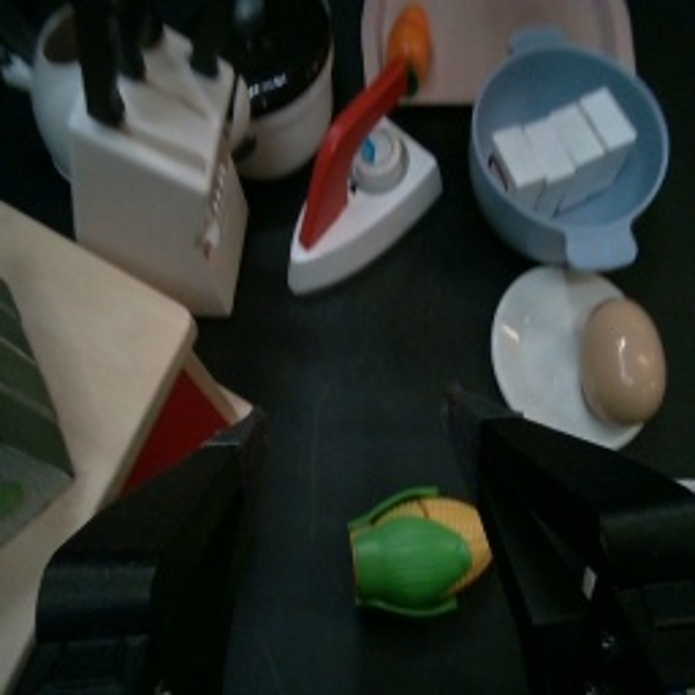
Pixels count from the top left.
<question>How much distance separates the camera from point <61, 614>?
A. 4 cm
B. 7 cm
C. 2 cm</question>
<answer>B.</answer>
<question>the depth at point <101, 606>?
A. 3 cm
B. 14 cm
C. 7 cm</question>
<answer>C.</answer>
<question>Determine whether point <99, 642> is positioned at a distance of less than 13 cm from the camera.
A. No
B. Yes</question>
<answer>B.</answer>
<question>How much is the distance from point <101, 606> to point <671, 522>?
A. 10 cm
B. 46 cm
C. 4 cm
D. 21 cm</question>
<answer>A.</answer>
